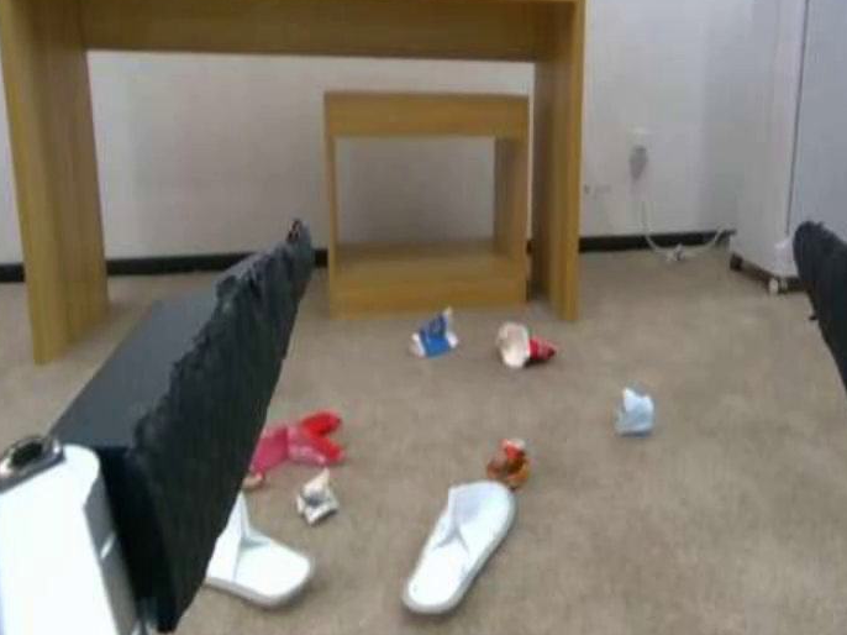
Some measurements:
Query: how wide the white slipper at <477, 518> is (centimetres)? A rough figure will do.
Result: 9 centimetres
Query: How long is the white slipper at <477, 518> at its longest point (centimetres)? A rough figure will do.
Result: 22 centimetres
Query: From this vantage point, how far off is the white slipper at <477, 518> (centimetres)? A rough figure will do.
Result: 90 centimetres
